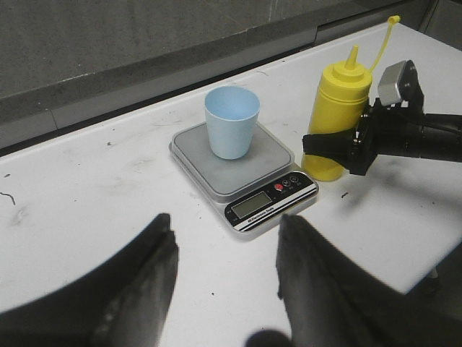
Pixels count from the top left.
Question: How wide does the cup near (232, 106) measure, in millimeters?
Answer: 63 mm

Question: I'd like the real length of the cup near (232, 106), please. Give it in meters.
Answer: 0.10 m

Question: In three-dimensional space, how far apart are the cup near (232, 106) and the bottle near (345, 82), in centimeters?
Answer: 16 cm

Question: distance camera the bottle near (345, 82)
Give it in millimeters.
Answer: 423 mm

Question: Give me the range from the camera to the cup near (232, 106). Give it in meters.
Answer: 0.50 m

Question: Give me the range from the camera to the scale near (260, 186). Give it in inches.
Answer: 19 in

